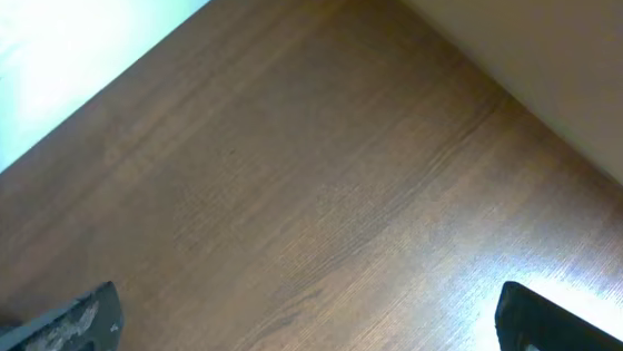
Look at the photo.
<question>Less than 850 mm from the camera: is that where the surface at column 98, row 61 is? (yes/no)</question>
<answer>Yes.</answer>
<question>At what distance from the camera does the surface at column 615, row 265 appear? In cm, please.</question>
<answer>45.0</answer>
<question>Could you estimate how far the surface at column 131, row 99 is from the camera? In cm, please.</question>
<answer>51.9</answer>
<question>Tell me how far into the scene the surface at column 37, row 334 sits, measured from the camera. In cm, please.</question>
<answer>6.8</answer>
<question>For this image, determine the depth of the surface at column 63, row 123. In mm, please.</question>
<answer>515</answer>
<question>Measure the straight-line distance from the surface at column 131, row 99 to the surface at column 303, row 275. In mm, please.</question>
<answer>348</answer>
